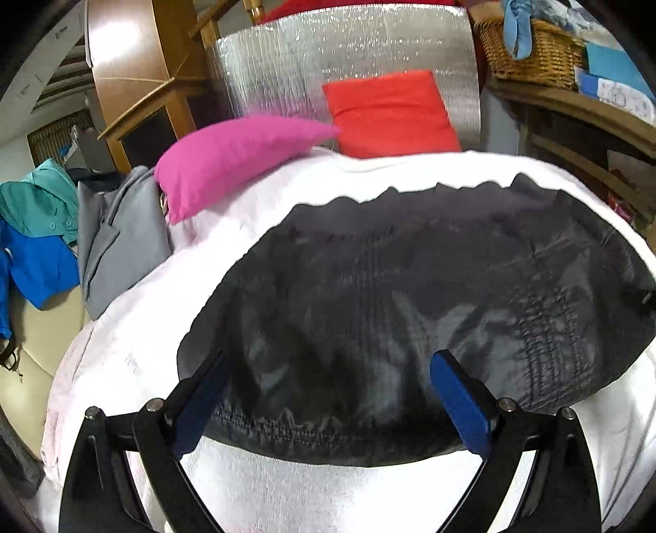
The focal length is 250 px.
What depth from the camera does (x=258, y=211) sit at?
0.491 metres

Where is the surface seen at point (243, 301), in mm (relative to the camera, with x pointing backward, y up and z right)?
(-187, -15, -66)

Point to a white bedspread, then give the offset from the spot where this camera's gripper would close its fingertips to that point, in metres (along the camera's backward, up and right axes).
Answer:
(135, 336), offset (-0.167, -0.049, -0.295)

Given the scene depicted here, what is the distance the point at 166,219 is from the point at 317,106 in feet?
2.157

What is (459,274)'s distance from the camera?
171 mm

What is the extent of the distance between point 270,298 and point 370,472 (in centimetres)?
14.9

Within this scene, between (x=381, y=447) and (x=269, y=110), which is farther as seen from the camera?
(x=269, y=110)

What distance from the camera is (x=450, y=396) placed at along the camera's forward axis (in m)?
0.085

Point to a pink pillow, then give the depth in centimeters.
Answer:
[234, 160], 38.9 centimeters

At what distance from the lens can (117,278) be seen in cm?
39.0

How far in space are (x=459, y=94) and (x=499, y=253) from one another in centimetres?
90.5

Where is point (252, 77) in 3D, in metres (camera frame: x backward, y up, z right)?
(-0.650, 0.735, -0.271)

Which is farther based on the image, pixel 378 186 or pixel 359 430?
pixel 378 186

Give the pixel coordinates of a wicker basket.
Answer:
(537,49)

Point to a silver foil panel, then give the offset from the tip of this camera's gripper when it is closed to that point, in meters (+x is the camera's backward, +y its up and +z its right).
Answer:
[349, 66], offset (-0.508, 0.792, 0.074)

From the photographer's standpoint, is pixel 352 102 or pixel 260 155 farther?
pixel 352 102

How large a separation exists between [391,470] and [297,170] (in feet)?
1.730

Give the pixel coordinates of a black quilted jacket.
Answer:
(410, 295)

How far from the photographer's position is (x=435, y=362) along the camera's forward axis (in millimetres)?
104

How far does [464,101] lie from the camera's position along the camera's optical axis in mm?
671

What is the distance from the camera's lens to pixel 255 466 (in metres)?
0.147

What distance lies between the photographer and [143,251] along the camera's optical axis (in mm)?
426

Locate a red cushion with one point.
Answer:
[390,115]
